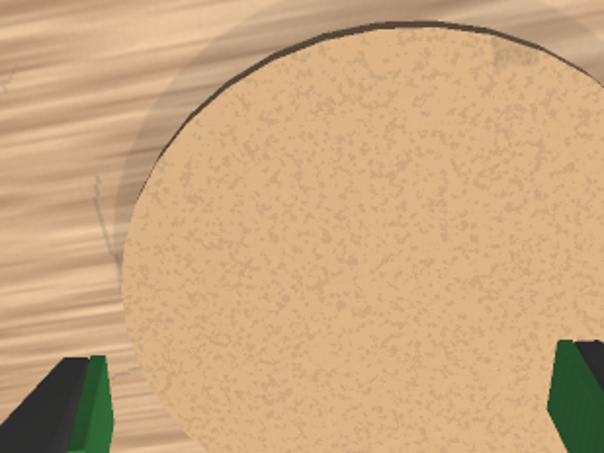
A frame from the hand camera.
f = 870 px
1. How distant is point column 595, row 293 from the coaster seen at column 399, row 262? Use a full sentence.
A straight line from the coaster seen at column 399, row 262 to point column 595, row 293 would be 0.031 meters long.
2. Check if point column 388, row 364 is closer to camera than point column 382, row 65.
no
3. From the camera, how far is the coaster seen at column 399, row 262? Use a full sentence.
From where the picture was taken, the coaster seen at column 399, row 262 is about 0.137 meters away.
4. Looking at this photo, what's the depth of point column 163, row 291? Use a full sentence.
The camera is separated from point column 163, row 291 by 0.140 meters.
5. Let me know the depth of point column 122, row 219. Use a full sentence.
Measured from the camera, point column 122, row 219 is 0.138 meters away.
6. Point column 489, row 94: less than 0.06 meters from camera?
no
7. Quick one: depth of point column 595, row 293? Use a full sentence.
The distance between the camera and point column 595, row 293 comes out to 0.140 meters.
8. If I'm looking through this camera, how far away is point column 356, row 323? Use a full sentence.
Point column 356, row 323 has a depth from the camera of 0.142 meters.
